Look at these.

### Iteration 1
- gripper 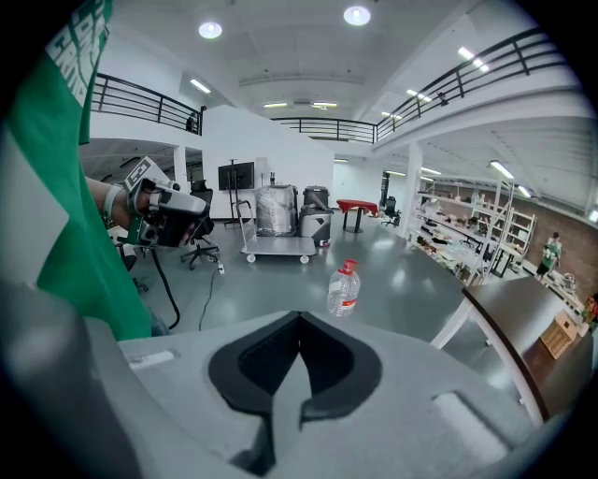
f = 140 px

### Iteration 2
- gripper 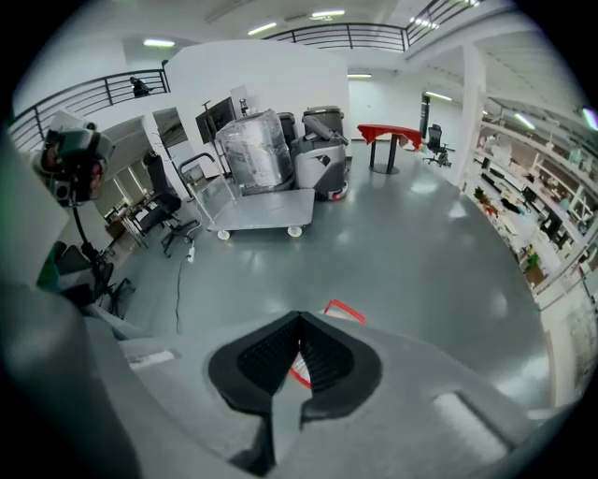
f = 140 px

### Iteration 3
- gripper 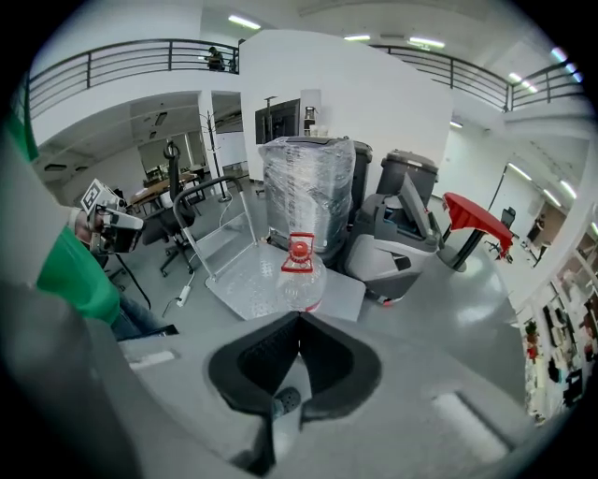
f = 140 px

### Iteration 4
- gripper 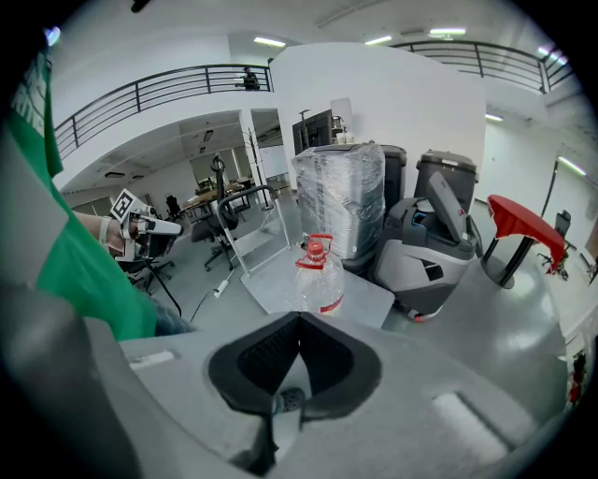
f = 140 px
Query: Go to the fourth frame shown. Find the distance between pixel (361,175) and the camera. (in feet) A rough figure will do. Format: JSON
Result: {"estimate_ft": 3}
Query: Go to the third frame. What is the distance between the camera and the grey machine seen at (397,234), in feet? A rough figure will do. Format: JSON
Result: {"estimate_ft": 2}
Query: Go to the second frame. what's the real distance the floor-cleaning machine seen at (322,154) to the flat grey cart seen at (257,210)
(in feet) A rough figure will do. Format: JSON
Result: {"estimate_ft": 3}
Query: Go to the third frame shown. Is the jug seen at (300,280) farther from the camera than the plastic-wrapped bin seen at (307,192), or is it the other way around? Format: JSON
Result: {"estimate": "plastic-wrapped bin"}
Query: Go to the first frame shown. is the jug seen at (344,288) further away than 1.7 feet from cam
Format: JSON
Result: {"estimate": true}
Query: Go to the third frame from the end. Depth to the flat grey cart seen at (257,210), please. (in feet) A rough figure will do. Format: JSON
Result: {"estimate_ft": 5}
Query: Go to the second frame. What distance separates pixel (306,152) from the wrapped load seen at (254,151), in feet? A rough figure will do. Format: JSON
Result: {"estimate_ft": 2}
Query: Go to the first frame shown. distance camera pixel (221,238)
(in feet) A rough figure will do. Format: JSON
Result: {"estimate_ft": 10}
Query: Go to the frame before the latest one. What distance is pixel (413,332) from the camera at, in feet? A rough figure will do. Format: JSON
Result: {"estimate_ft": 3}
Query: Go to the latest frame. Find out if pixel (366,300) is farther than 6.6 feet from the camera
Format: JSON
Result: {"estimate": false}
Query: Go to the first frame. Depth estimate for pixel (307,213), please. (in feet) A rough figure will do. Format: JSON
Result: {"estimate_ft": 8}
